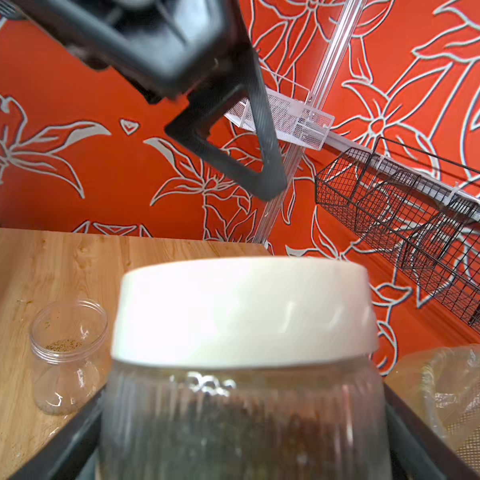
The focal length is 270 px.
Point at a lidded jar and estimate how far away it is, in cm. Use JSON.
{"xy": [243, 375], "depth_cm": 5.7}
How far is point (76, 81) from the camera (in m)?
0.554
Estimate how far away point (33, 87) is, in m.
0.531
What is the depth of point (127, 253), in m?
0.664
